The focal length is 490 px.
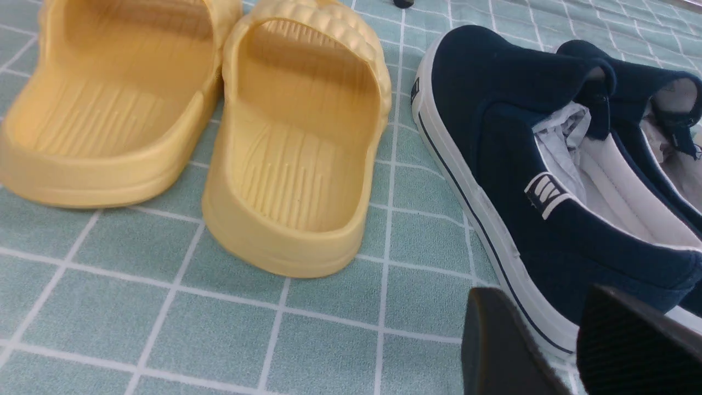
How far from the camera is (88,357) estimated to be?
0.172 m

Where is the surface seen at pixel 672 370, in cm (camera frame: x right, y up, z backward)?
(5.6, -2.9, -8.7)

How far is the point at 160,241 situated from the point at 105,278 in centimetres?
2.9

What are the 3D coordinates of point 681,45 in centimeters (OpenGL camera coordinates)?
(43.0, 20.8, -65.1)

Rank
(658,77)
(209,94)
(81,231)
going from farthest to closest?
(658,77), (209,94), (81,231)

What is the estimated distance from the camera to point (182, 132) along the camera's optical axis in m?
0.239

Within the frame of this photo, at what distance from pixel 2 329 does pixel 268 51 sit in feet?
0.736

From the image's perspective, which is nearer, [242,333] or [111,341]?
[111,341]

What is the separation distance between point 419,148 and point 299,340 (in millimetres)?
212

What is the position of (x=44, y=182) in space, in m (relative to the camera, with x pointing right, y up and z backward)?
(-0.125, 0.008, -0.201)

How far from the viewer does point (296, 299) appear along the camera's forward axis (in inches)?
9.22

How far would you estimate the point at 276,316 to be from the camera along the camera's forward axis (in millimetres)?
223

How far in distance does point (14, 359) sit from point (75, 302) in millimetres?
27

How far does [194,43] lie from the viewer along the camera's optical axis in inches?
11.67

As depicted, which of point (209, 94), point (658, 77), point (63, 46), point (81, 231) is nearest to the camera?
point (81, 231)

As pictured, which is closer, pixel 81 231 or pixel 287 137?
pixel 81 231

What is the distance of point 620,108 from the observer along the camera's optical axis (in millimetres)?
325

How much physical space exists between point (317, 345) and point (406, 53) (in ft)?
1.105

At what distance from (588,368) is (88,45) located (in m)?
0.271

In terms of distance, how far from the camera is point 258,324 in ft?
0.705

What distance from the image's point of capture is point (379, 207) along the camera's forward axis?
315 millimetres

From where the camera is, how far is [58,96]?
0.779 ft

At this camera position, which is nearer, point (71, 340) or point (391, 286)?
point (71, 340)
